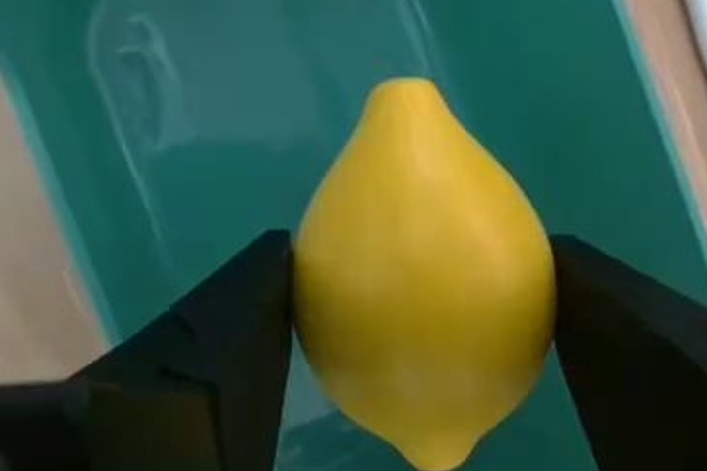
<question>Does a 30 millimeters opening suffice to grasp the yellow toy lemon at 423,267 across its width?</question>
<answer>No.</answer>
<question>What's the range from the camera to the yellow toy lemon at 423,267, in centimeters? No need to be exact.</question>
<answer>9 centimeters.</answer>
